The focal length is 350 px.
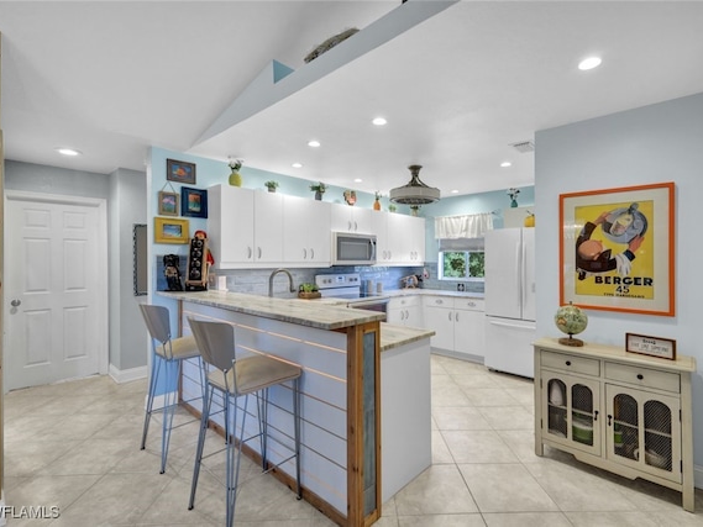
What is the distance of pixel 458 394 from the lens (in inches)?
140

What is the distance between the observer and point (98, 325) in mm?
4392

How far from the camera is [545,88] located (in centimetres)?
204

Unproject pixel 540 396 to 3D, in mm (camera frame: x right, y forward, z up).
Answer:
(1337, 2394, -942)

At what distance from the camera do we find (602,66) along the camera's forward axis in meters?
1.79

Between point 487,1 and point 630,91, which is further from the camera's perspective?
point 630,91

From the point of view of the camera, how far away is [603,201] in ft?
7.85

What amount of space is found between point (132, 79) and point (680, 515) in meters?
4.22

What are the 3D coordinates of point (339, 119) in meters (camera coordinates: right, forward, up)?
(-0.09, 2.59, 1.07)

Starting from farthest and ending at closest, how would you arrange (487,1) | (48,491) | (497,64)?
(48,491)
(497,64)
(487,1)

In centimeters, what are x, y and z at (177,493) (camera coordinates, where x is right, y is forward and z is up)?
(-103, 214, -137)

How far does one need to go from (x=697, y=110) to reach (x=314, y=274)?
399 cm

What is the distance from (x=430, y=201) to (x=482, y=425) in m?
2.16

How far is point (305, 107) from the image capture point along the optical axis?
2435 millimetres

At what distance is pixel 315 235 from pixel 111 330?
2676 mm

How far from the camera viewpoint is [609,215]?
237 cm

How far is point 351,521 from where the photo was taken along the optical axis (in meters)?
1.77

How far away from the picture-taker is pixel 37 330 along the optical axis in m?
4.04

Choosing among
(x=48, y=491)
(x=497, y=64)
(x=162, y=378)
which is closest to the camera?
(x=497, y=64)

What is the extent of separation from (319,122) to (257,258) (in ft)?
5.66

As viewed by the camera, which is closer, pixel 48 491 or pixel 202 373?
pixel 48 491

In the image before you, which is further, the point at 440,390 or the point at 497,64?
the point at 440,390

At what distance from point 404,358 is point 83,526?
6.28ft
